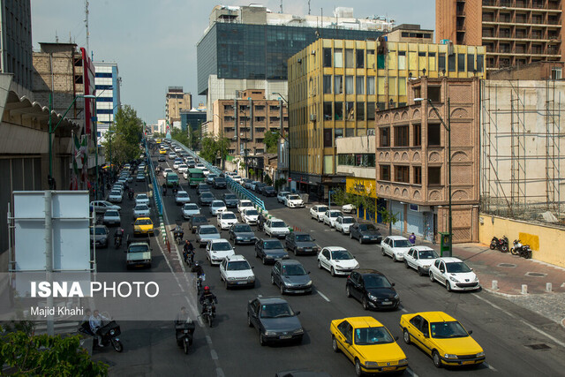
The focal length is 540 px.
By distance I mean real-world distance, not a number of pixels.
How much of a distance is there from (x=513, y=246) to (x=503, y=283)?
8369mm

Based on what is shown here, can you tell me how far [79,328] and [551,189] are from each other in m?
36.4

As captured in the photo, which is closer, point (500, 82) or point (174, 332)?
point (174, 332)

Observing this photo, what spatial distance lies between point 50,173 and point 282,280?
1315cm

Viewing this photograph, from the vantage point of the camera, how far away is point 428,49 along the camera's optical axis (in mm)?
68438

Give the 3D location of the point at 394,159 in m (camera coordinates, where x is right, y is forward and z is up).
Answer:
(9.16, 44.03, 2.39)

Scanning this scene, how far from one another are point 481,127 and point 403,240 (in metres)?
11.8

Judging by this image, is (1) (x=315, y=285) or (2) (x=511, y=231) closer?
(1) (x=315, y=285)

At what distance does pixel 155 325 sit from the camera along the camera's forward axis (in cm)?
2086

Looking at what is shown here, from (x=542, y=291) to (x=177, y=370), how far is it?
18182mm

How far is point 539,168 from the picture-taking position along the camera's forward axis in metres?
41.1

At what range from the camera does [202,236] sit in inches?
1494

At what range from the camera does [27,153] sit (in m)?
29.1

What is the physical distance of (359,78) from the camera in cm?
6519

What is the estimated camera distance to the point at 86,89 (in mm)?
77000

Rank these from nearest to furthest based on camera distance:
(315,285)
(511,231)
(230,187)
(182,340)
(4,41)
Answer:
(182,340)
(315,285)
(511,231)
(4,41)
(230,187)

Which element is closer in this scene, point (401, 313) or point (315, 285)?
point (401, 313)

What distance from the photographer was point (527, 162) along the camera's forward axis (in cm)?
4078

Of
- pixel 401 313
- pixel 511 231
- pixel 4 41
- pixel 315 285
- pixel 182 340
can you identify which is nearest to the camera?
pixel 182 340

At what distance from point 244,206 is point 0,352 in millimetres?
43396

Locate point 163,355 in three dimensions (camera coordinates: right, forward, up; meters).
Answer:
(-3.89, 17.58, -5.46)

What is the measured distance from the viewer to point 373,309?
883 inches

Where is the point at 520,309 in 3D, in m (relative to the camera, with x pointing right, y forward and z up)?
(10.15, 22.92, -5.16)
